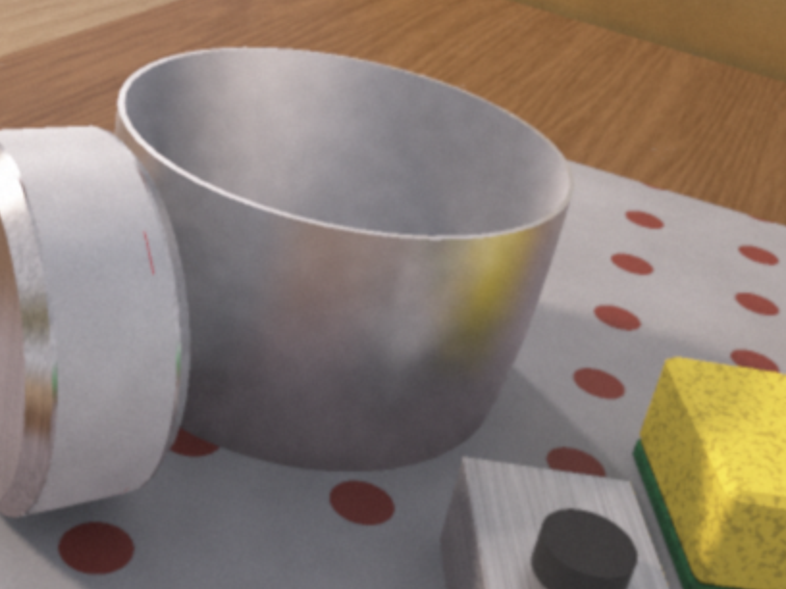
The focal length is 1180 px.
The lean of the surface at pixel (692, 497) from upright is 0 deg.
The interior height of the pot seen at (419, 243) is 69 mm.
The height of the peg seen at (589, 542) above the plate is 8 mm.
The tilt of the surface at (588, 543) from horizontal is 0 deg.
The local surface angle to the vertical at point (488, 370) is 5 deg.
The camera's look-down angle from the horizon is 29 deg.
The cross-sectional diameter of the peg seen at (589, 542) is 21 mm.
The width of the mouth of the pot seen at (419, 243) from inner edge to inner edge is 125 mm.
